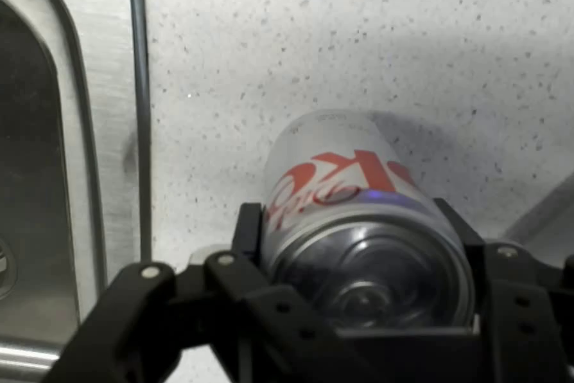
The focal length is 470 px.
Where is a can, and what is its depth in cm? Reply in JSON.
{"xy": [363, 245], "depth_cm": 12.3}
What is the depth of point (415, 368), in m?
0.089
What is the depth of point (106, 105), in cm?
25.1
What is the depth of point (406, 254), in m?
0.124
